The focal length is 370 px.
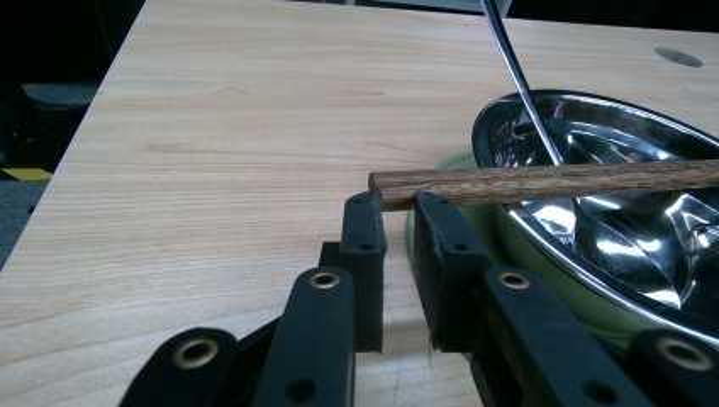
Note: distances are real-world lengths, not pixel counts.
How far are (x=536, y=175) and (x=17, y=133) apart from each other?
1.279 meters

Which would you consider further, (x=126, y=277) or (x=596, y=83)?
(x=596, y=83)

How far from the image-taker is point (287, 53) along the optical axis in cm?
28.3

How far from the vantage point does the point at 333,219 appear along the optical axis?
17.3cm

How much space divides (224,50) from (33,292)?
0.205 m

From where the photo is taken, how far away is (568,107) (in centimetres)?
18.1

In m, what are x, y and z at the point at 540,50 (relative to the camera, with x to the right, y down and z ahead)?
(0.182, -0.155, 0.369)

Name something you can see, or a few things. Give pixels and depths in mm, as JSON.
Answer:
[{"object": "chopstick", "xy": [541, 180], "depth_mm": 115}]

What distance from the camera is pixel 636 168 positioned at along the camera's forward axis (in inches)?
4.93

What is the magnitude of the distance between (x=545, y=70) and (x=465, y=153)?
0.580ft

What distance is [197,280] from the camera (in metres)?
0.142

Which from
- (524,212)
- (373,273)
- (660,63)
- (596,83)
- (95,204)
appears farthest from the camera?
(660,63)

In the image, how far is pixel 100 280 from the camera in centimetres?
13.6

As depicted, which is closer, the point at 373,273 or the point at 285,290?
the point at 373,273

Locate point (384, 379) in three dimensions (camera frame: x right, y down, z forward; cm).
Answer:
(0.8, 6.0, 12.6)

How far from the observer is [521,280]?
0.071 meters

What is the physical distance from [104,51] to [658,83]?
1494 mm

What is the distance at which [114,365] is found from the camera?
0.385 ft
